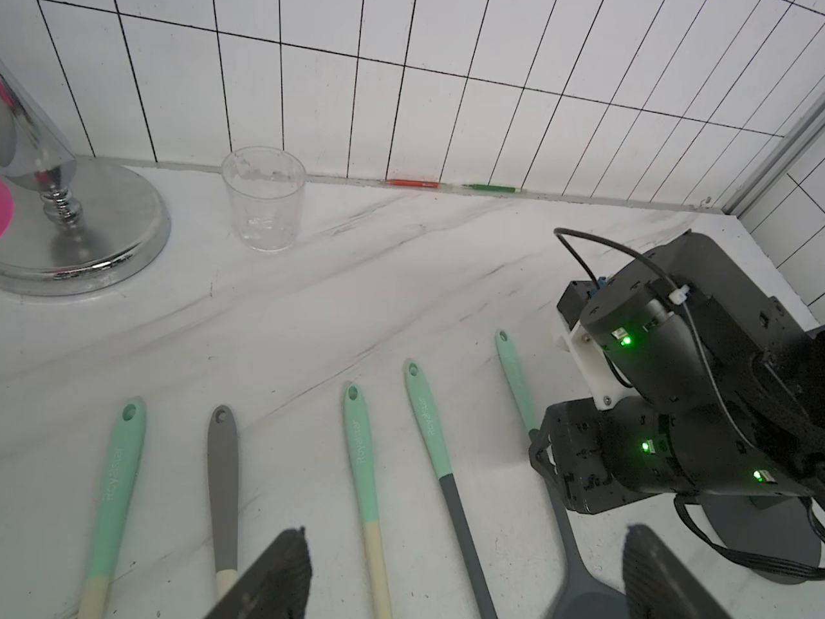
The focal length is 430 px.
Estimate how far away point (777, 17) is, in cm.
57.0
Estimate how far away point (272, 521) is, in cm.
31.0
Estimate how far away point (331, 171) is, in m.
0.57
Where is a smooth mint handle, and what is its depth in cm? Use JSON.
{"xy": [414, 379], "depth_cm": 40.4}
